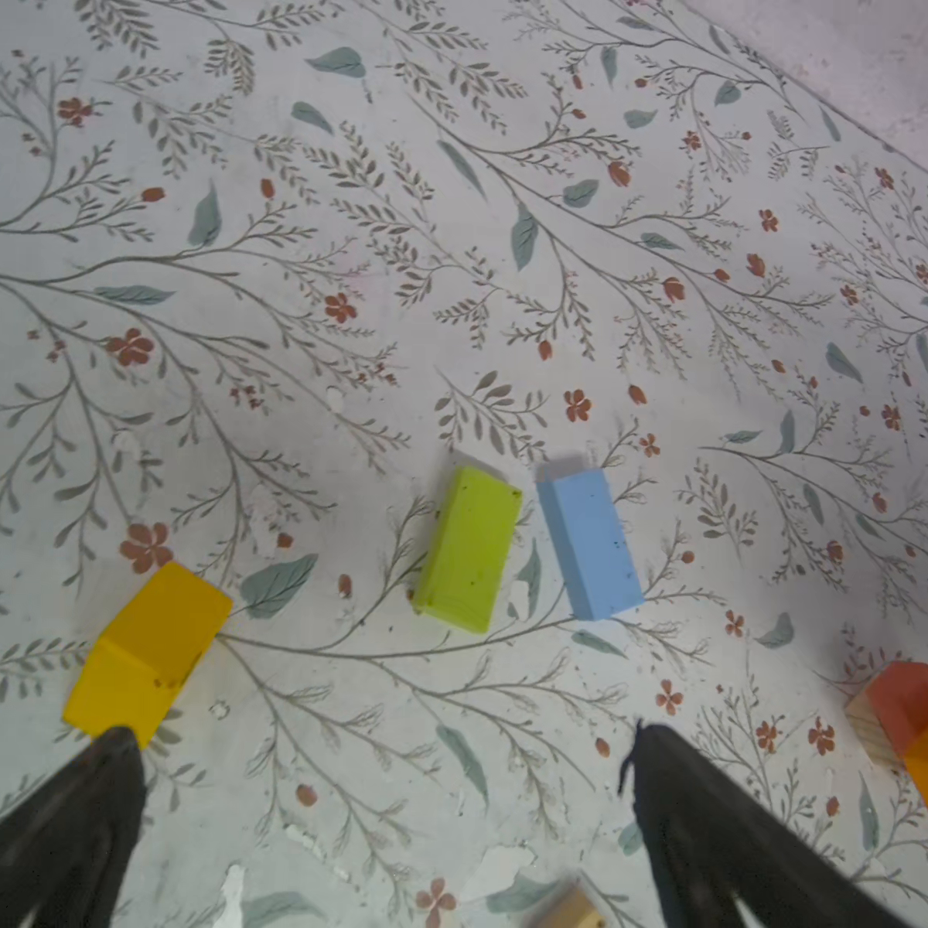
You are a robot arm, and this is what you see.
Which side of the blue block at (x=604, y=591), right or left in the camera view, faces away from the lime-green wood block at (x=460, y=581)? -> right
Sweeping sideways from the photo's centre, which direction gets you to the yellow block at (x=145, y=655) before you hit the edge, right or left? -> left
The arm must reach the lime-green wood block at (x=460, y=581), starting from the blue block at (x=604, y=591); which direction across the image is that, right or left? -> left
